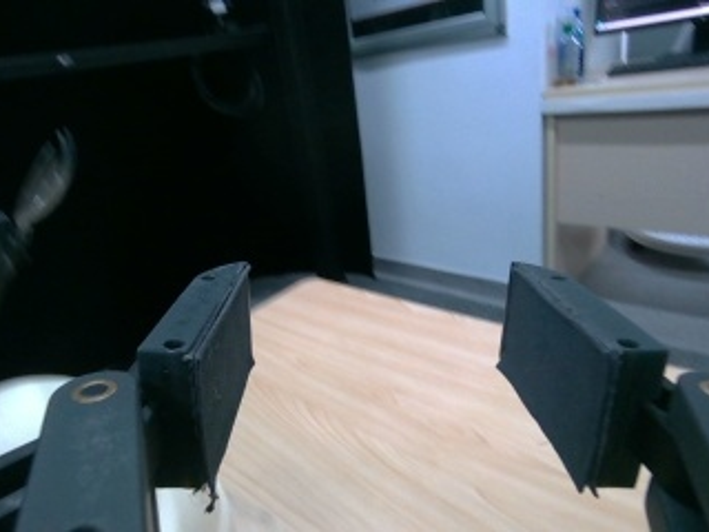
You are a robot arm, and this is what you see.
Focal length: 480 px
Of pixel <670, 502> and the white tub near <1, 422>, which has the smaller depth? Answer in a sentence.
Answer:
Looking at pixel <670, 502> and the white tub near <1, 422>, what sits nearer the lens is pixel <670, 502>.
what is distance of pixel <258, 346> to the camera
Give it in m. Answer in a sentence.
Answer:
The z-distance from the camera to pixel <258, 346> is 0.64 metres.
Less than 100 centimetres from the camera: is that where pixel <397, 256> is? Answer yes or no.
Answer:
no
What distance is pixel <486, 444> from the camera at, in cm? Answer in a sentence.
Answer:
The depth of pixel <486, 444> is 43 centimetres.
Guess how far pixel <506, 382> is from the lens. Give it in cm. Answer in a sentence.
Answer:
The distance between the lens and pixel <506, 382> is 50 centimetres.
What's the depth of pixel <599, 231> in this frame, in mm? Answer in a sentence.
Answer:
In camera coordinates, pixel <599, 231> has a depth of 1899 millimetres.
